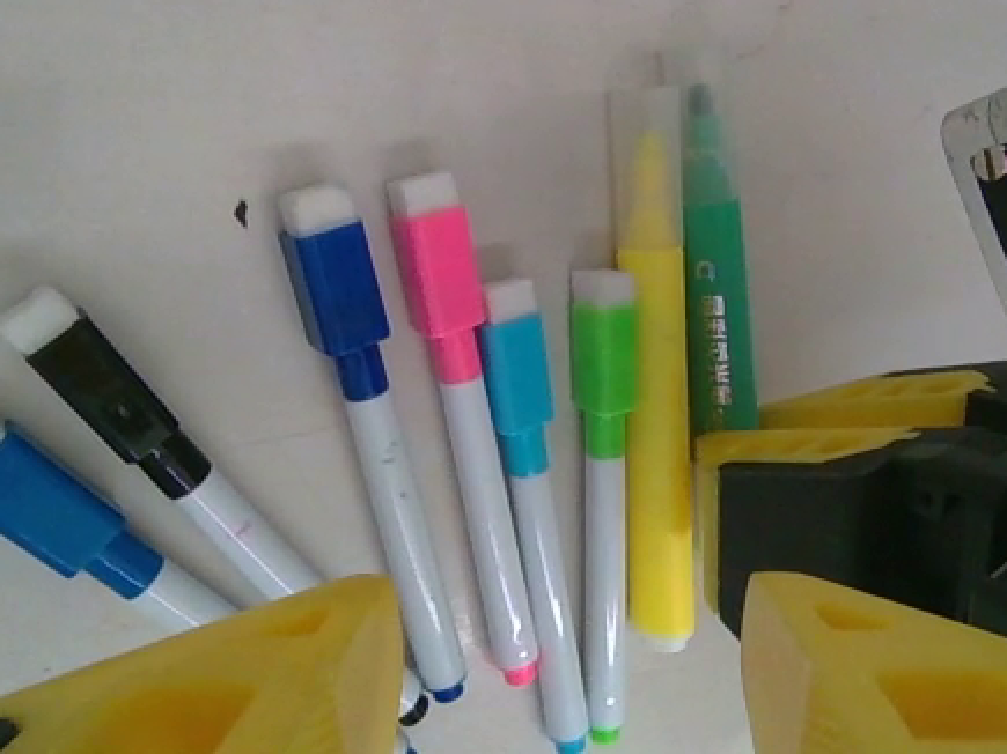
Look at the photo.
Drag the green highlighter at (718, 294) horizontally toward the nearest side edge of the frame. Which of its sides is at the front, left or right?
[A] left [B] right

[B] right

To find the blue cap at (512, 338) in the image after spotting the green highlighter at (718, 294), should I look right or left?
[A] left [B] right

[A] left

